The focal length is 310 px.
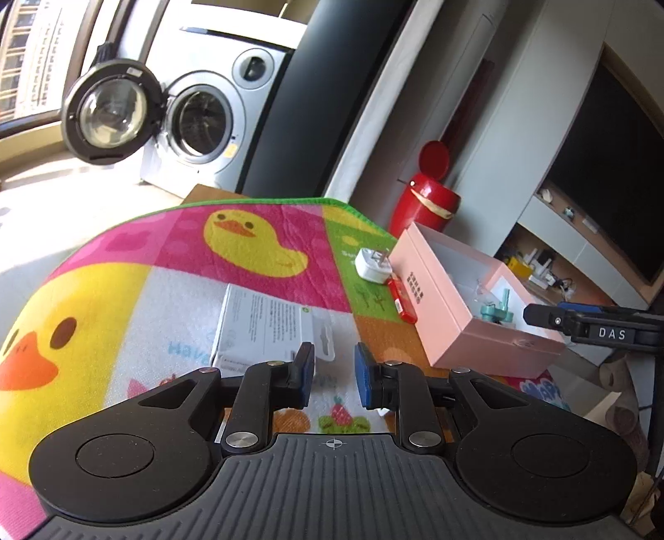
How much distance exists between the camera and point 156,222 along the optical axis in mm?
297

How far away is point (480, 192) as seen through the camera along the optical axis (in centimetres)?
156.2

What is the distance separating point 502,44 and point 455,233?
1.243 metres

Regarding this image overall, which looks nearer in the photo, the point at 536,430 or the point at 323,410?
the point at 536,430

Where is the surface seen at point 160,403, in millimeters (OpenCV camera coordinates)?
(-48, 36, 72)

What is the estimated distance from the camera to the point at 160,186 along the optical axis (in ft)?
4.449

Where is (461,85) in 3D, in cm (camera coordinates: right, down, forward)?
(62.0, -90.8, 120.8)

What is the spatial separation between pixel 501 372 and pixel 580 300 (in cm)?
256.8

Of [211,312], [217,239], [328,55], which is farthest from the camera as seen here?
[328,55]

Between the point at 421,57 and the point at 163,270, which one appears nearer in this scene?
the point at 163,270

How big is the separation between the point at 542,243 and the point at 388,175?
1379mm

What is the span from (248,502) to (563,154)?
2.046m

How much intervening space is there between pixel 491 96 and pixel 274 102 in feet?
3.972

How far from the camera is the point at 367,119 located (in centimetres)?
110.7

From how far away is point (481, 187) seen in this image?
1.550 metres

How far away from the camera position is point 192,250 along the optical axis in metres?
0.276

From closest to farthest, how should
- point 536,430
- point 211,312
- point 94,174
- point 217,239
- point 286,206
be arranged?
point 536,430, point 211,312, point 217,239, point 286,206, point 94,174

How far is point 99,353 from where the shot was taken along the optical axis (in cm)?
15.7

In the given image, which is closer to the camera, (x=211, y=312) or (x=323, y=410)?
(x=323, y=410)

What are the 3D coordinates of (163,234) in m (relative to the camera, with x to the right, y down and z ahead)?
(-0.170, -0.039, 0.279)

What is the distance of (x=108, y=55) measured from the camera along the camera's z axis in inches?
40.94

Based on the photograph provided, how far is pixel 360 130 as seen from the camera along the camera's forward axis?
1.133m

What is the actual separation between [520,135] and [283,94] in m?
1.250
